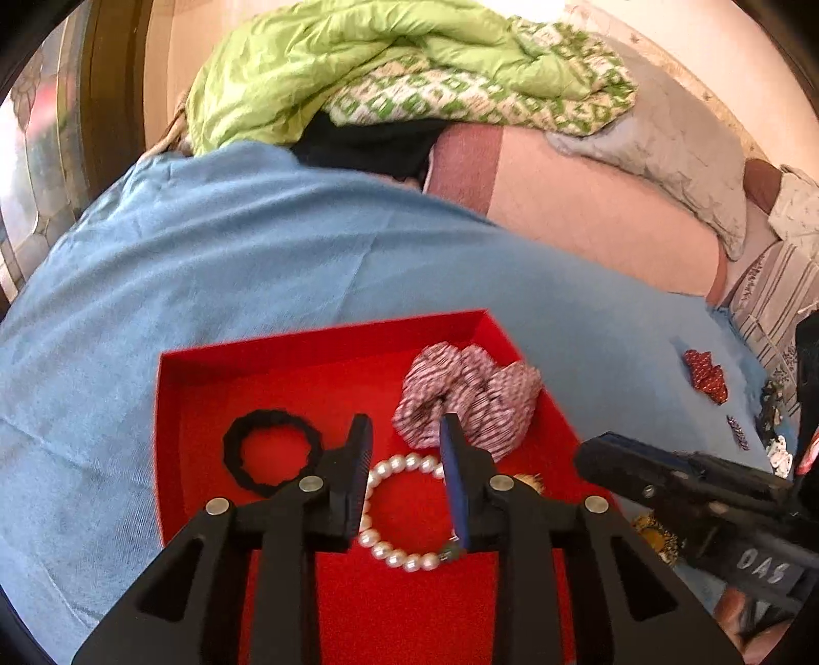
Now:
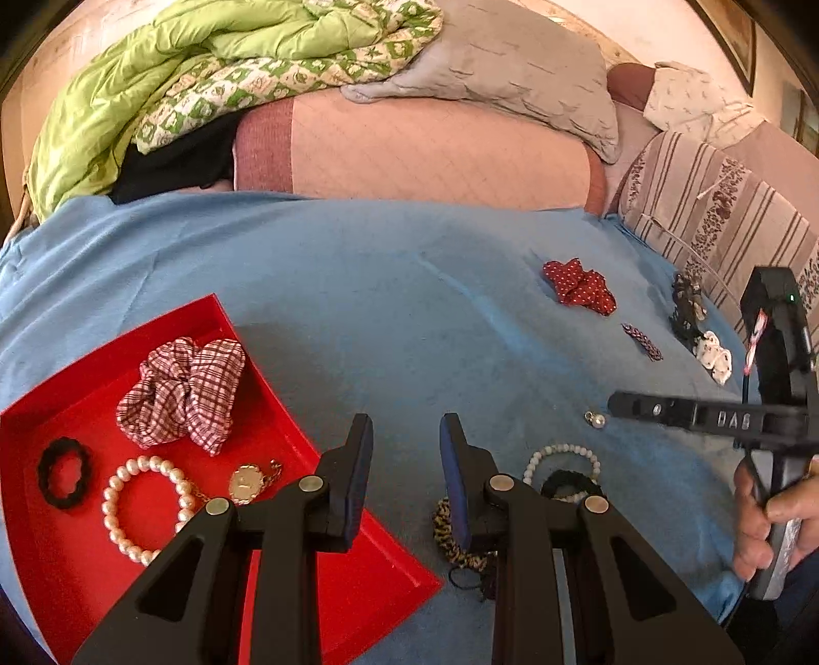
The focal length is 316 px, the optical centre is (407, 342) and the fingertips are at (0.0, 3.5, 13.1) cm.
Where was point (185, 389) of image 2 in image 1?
[486, 399]
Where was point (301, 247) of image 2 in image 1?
[519, 280]
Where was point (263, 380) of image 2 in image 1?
[553, 406]
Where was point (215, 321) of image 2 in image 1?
[474, 333]
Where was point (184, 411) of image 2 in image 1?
[481, 419]
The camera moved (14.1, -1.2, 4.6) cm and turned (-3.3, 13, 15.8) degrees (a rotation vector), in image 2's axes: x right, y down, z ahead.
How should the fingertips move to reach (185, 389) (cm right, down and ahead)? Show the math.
In image 1: (486, 399)
Lens distortion: too large to triangulate
Depth by eye: about 14.9 cm
Right of the camera: about -13.0 cm
Down from the camera: about 2.8 cm
Offset = (right, down, depth) - fingertips = (-13.0, 2.8, 14.9) - (0.0, 3.5, 13.1) = (-13.0, -0.7, 1.8) cm
Between the fingers? no
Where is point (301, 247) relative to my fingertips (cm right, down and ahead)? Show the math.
In image 1: (519, 280)
Lens distortion: too large to triangulate
Depth by eye: about 32.6 cm
Right of the camera: about -11.8 cm
Down from the camera: about -10.5 cm
Offset = (right, down, depth) - fingertips = (-11.8, -10.5, 32.6) - (0.0, 3.5, 13.1) = (-11.8, -14.0, 19.5) cm
Between the fingers? no
